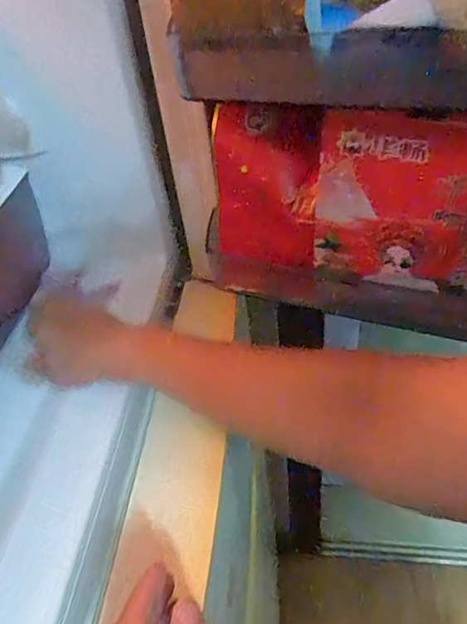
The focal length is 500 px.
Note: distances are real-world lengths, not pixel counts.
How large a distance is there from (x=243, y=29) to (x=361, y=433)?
28.5 centimetres

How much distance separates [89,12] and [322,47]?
0.816 feet

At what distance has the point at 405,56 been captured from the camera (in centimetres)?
25.4

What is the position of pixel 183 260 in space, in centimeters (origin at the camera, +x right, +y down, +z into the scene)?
(-5.9, -6.3, 58.6)

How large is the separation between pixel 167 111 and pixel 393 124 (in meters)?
0.232

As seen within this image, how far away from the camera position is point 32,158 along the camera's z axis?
1.583 ft

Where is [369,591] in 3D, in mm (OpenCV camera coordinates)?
(344, 701, 1371)

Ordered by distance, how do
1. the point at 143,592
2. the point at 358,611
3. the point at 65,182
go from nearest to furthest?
1. the point at 143,592
2. the point at 65,182
3. the point at 358,611

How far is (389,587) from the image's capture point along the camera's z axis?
1.370 m

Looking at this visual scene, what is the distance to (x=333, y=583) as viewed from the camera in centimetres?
137.6

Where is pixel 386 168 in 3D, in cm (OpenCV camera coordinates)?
(10.1, -9.6, 32.4)

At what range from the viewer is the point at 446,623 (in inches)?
52.42

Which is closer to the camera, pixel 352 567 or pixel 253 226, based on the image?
pixel 253 226

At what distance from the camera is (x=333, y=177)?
34.2 cm

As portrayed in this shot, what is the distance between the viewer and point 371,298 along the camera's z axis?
38.7 centimetres

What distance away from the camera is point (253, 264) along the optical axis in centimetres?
41.8

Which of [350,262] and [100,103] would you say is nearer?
[350,262]

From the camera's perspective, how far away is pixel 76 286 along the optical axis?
56.1cm

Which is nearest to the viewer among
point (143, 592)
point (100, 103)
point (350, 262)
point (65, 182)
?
point (143, 592)

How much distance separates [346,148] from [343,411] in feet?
0.630

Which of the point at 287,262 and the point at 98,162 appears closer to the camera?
the point at 287,262

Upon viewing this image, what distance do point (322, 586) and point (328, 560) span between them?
0.060 metres

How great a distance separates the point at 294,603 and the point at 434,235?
50.57 inches
